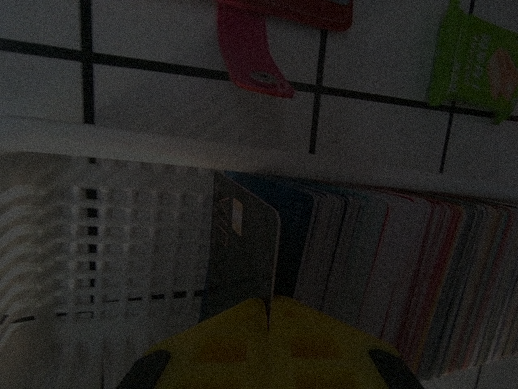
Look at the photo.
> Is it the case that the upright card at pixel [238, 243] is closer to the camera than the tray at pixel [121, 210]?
Yes
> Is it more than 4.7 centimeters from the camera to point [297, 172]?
Yes
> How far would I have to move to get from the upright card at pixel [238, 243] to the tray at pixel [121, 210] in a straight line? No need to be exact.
5 centimeters
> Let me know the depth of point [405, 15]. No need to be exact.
17 centimeters
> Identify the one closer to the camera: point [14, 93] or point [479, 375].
Point [14, 93]
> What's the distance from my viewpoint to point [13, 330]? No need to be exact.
12 centimeters
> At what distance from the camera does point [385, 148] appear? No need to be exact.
18 centimeters
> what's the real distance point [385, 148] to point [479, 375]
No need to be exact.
24 centimeters
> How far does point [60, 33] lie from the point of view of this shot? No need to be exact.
11 centimeters
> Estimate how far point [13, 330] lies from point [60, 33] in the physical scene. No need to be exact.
11 centimeters
